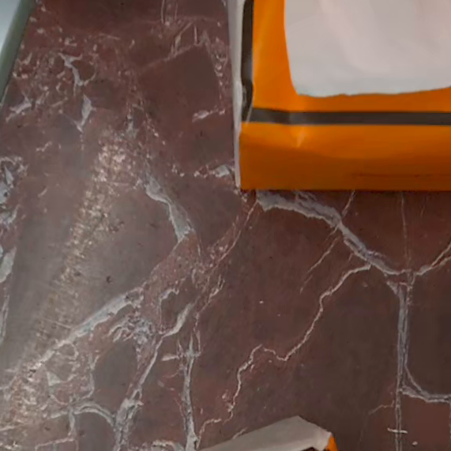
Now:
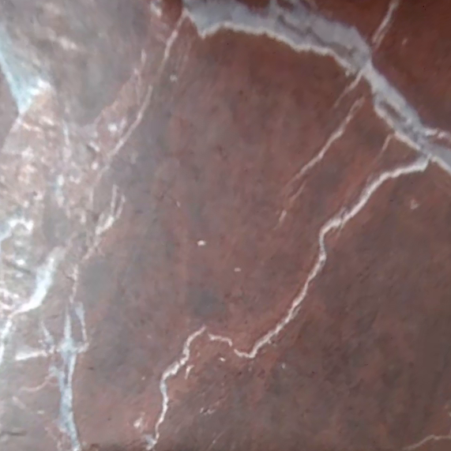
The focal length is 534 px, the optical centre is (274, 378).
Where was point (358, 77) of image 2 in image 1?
[335, 228]
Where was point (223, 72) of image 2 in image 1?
[273, 225]
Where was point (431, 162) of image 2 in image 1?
[372, 265]
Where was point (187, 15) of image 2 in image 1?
[258, 201]
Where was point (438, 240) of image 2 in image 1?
[378, 302]
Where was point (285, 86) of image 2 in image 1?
[302, 232]
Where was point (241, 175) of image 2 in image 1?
[281, 271]
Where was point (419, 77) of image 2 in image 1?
[364, 229]
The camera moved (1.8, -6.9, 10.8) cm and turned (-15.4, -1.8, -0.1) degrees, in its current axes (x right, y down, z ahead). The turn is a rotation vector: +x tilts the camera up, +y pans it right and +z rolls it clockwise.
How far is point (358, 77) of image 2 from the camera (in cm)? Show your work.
Match in image 1: (335, 228)
Lens distortion: small, but non-square pixels can throw off triangulation
Depth: about 11.6 cm
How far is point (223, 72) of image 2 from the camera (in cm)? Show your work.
Match in image 1: (273, 225)
Lens distortion: small, but non-square pixels can throw off triangulation
Depth: about 11.6 cm
